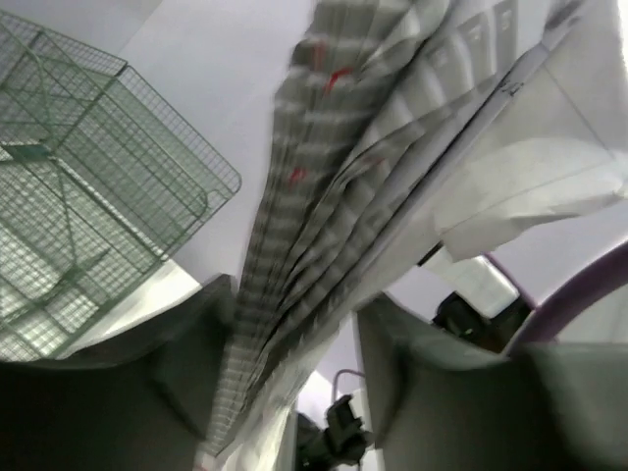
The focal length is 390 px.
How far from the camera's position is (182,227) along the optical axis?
85.0 centimetres

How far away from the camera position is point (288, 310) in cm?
11.8

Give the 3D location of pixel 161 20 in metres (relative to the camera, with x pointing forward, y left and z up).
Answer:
(0.753, 0.287, 0.432)

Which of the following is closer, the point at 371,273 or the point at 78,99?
the point at 371,273

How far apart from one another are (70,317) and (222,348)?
1.602 ft

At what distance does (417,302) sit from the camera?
0.869 meters

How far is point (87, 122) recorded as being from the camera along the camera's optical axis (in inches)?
30.74

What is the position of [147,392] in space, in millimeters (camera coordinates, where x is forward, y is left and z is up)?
(75, 31, -30)

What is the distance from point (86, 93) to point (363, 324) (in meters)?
0.813

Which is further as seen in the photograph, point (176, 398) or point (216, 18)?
point (216, 18)

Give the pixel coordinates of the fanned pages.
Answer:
(392, 147)

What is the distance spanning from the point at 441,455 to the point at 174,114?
2.765ft

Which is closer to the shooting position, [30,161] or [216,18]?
[30,161]

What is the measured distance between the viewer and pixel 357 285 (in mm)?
110

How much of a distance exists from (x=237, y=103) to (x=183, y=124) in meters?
0.121

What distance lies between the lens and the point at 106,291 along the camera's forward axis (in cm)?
60.3

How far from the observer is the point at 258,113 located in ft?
2.622

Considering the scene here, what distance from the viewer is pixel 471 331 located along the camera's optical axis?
1.809 feet
